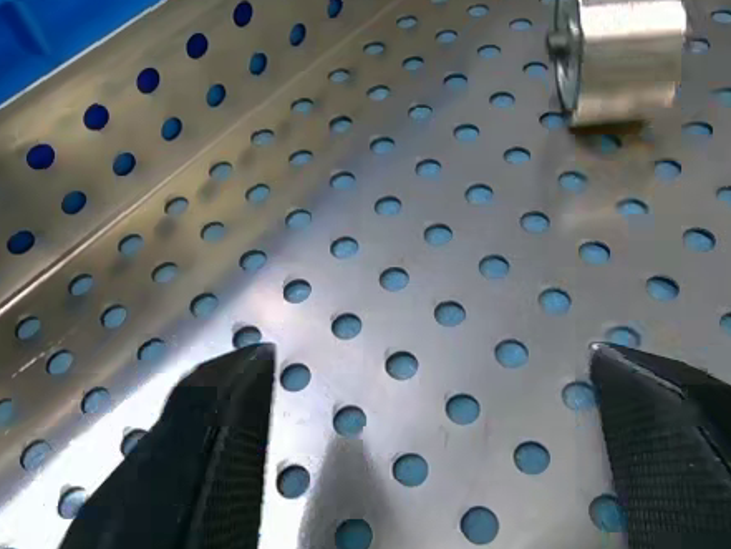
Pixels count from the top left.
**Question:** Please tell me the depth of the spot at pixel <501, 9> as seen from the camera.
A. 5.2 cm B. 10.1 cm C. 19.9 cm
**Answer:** C.

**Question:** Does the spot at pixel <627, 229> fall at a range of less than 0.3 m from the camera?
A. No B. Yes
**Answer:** B.

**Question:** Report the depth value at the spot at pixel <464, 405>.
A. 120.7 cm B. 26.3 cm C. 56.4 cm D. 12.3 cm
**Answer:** D.

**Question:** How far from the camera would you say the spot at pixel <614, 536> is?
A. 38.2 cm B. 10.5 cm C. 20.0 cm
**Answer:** B.

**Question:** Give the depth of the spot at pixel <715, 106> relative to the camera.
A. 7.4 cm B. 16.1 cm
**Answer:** B.

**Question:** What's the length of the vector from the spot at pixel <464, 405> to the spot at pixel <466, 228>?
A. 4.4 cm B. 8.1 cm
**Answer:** A.

